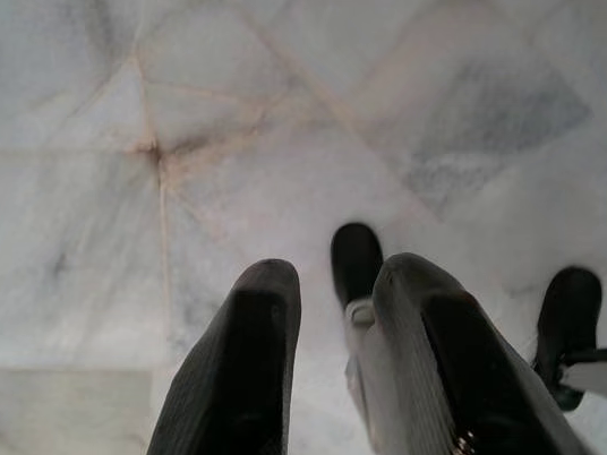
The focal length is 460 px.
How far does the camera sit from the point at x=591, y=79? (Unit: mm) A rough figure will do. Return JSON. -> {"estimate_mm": 630}
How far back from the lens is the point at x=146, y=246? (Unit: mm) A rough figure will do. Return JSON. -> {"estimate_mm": 675}
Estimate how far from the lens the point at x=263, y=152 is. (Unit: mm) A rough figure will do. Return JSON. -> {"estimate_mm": 659}
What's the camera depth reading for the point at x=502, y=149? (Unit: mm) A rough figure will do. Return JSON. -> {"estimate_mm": 639}
